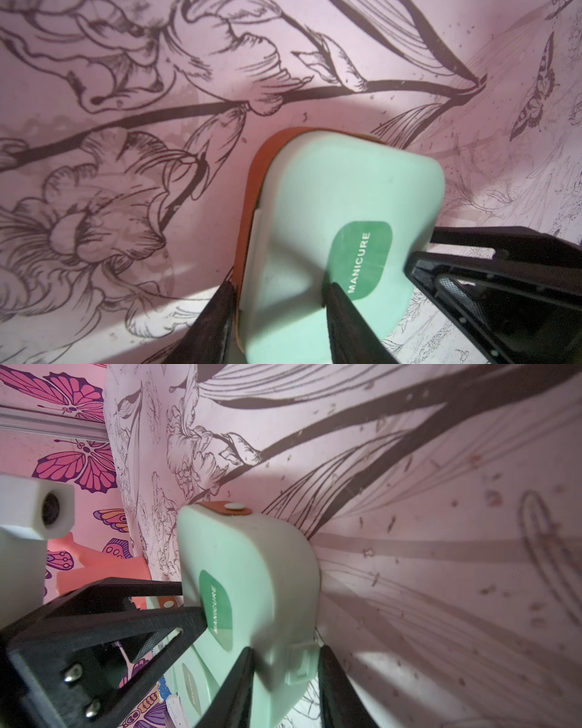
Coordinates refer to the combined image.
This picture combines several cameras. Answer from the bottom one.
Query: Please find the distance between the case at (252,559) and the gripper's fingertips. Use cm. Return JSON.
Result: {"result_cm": 4.8}
